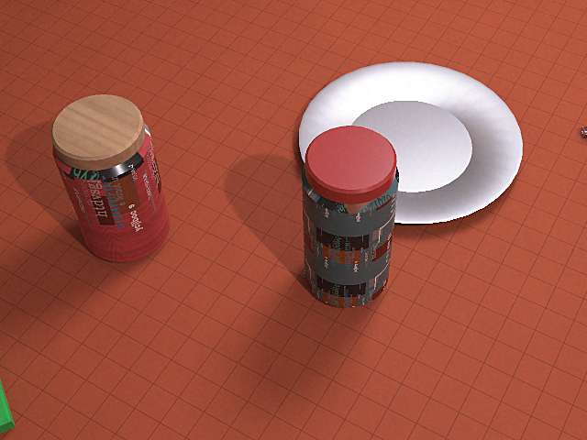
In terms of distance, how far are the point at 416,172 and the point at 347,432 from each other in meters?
0.259

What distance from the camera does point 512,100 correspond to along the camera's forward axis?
0.826 m

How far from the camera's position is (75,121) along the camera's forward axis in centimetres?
63.7

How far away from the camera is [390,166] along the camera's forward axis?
580 mm

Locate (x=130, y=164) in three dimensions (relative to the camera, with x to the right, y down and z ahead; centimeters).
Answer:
(-12.3, -4.2, 63.3)

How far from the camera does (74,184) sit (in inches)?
25.15

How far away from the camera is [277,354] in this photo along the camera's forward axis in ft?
2.164

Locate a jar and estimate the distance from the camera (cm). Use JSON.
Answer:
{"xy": [348, 214], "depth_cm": 58.3}

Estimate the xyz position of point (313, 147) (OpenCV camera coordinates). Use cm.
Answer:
(1.4, -5.1, 59.4)

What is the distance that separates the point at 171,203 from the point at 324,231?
20.1 cm

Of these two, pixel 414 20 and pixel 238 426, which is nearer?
pixel 238 426

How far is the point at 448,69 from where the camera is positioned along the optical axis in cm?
83.5

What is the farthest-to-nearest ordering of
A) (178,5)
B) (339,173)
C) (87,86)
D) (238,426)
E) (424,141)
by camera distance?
(178,5), (87,86), (424,141), (238,426), (339,173)

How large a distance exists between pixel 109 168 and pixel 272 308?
0.570ft

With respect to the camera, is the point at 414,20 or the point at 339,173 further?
the point at 414,20

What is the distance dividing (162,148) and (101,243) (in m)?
0.142

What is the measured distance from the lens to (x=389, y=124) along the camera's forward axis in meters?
0.805

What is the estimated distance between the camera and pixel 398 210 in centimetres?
72.9
